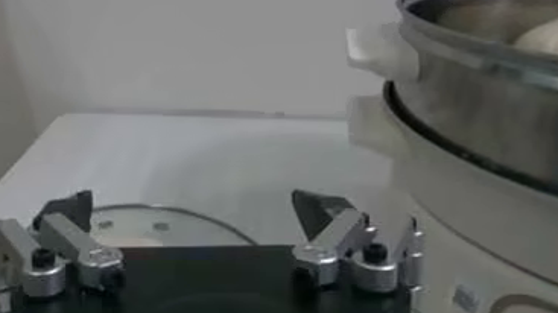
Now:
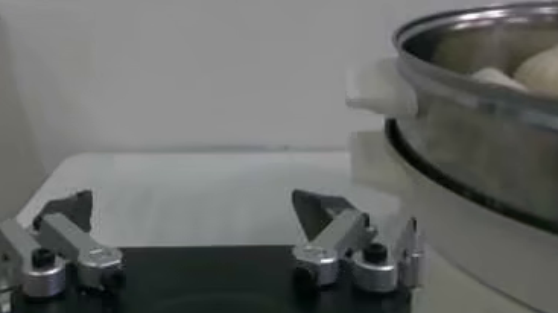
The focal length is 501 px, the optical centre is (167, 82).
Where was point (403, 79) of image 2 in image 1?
[406, 42]
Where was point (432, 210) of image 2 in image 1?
[429, 172]
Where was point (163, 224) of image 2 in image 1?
[154, 182]
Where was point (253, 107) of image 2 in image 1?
[248, 72]
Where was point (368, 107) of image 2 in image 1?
[369, 67]
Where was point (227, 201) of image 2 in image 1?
[219, 163]
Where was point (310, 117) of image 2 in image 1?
[305, 85]
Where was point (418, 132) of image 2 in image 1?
[418, 95]
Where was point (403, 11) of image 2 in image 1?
out of view
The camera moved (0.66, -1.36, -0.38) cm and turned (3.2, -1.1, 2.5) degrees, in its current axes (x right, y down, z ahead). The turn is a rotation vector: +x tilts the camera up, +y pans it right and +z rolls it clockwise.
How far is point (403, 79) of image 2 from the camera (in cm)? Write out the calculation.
Match in image 1: (406, 42)
Lens distortion: small
With the camera's turn undone = (406, 42) rotated by (-3.2, 1.1, -2.5) degrees = (416, 59)
Parallax in y = 59 - 79 = -20 px
Pixels from centre = 59 - 82 = -23 px
Depth = (focal length × move down - pixels from centre × move ahead) / parallax = (501 × (-1.36) - (-23) × (-0.38)) / (-20) = (-681.36 - 8.74) / (-20) = -690.1 / (-20) = 34.5 cm
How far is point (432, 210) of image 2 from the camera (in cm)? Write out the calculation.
Match in image 1: (429, 172)
Lens distortion: small
With the camera's turn undone = (429, 172) rotated by (-3.2, 1.1, -2.5) degrees = (449, 190)
Parallax in y = 190 - 210 = -20 px
Pixels from centre = 190 - 82 = 108 px
Depth = (focal length × move down - pixels from centre × move ahead) / parallax = (501 × (-1.36) - 108 × (-0.38)) / (-20) = (-681.36 - (-41.04)) / (-20) = -640.32 / (-20) = 32.0 cm
